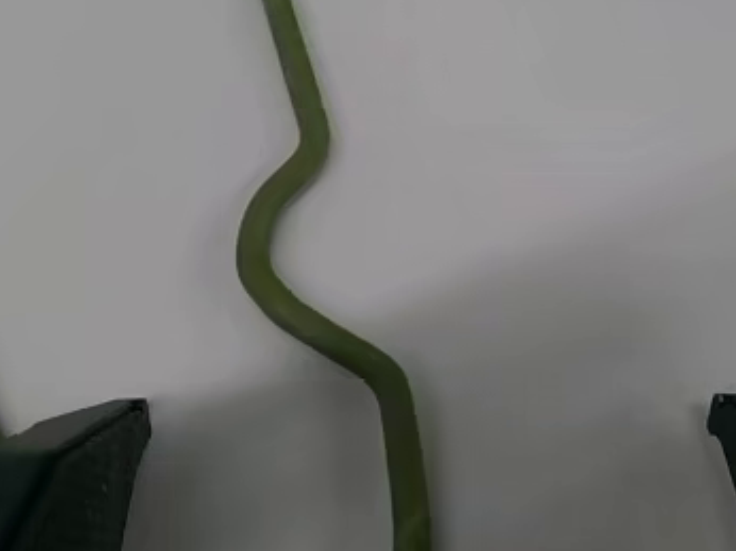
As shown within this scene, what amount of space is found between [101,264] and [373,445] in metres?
0.04

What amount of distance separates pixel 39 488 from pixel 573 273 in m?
0.07

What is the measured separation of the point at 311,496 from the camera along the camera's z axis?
0.319ft

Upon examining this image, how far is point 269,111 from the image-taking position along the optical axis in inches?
4.79

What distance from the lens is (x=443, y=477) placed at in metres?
0.10

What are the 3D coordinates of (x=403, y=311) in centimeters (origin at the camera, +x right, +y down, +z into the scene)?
(0.5, 0.5, 10.9)

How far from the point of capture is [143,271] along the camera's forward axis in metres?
0.11

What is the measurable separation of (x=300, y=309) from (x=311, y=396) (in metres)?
0.01

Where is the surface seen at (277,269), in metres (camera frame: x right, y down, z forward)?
(-0.012, -0.001, 0.111)

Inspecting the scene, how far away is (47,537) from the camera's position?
2.71 inches

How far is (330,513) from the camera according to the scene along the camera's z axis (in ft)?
0.32

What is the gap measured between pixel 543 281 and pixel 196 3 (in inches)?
2.65

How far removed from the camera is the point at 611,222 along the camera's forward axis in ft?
0.39

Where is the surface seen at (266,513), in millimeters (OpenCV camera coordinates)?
(-12, 28, 96)

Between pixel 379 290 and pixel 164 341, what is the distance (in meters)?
0.03

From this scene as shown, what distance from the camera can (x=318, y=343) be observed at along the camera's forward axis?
0.10 m

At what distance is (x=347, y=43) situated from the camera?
0.421 feet
